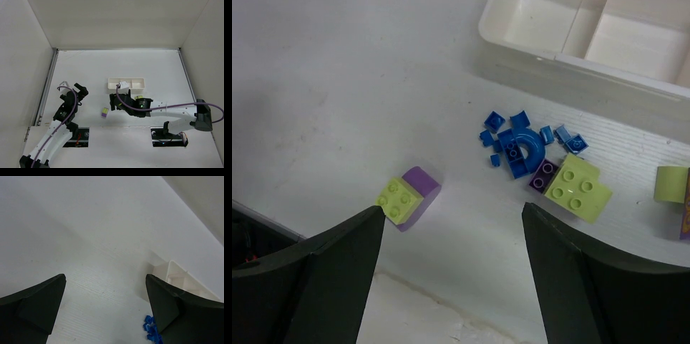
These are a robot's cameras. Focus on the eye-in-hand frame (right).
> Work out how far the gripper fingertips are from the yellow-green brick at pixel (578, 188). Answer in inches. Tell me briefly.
About 4.8 inches from the yellow-green brick at pixel (578, 188).
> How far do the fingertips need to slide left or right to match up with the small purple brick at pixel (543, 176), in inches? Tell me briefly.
Roughly 3.3 inches to the right.
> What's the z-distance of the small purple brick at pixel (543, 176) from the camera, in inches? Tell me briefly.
Roughly 10.6 inches.
